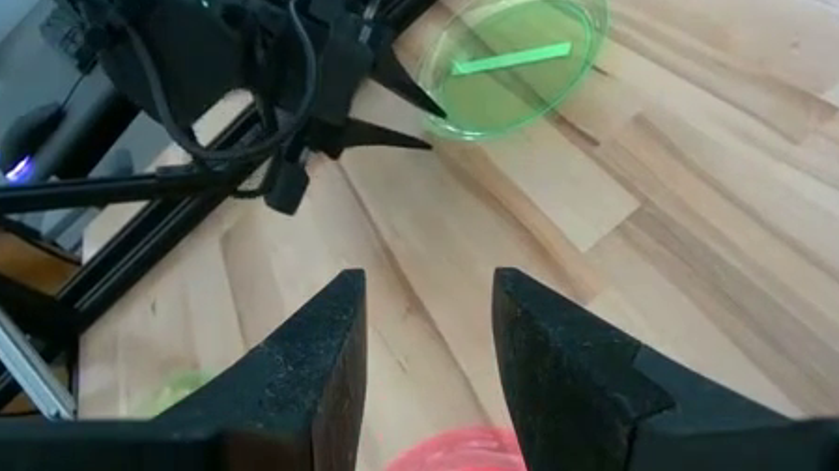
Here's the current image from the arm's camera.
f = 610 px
1. Is the green plate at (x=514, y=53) leftwards compared to the claw? Format: JSON
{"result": false}
2. What's the along-axis gap between the gripper tips and the green plate in mm? Roughly is fine. Format: JSON
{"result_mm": 368}
